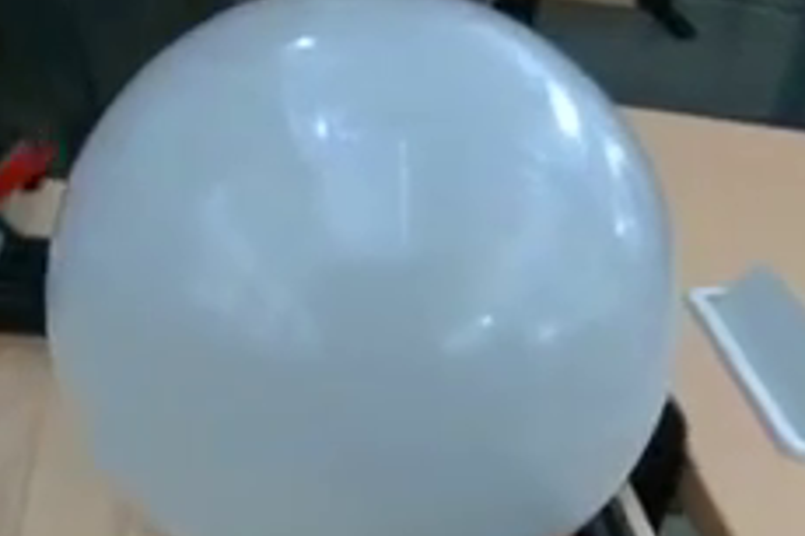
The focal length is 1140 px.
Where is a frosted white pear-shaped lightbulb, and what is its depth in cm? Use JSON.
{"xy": [365, 253], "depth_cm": 8.7}
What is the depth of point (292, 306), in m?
0.088
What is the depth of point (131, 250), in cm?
9.0
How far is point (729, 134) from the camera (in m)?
1.047
